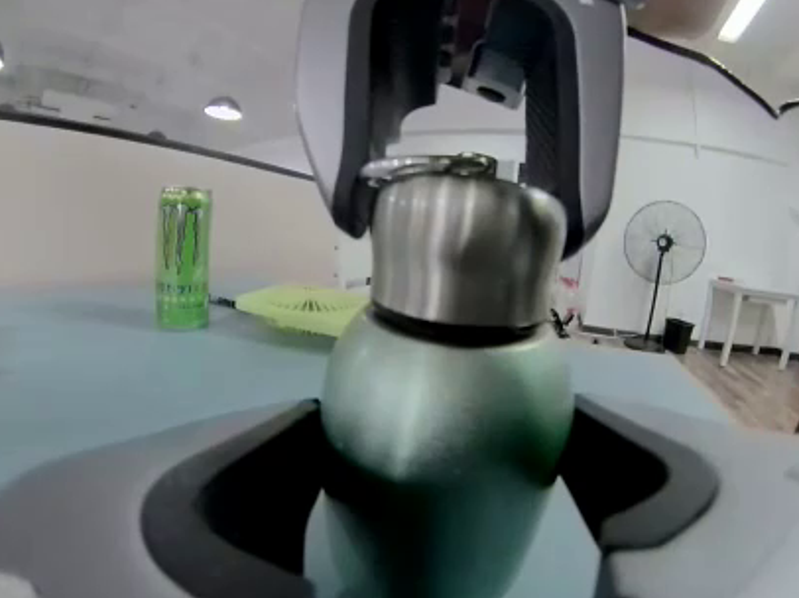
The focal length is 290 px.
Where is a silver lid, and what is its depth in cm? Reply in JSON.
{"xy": [465, 242], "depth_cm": 7.2}
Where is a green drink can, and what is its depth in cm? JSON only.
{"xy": [184, 258], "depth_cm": 25.6}
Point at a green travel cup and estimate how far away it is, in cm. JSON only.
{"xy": [447, 435], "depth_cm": 7.2}
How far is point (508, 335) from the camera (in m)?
0.08
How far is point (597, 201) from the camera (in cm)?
6.7
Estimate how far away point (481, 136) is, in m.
4.13
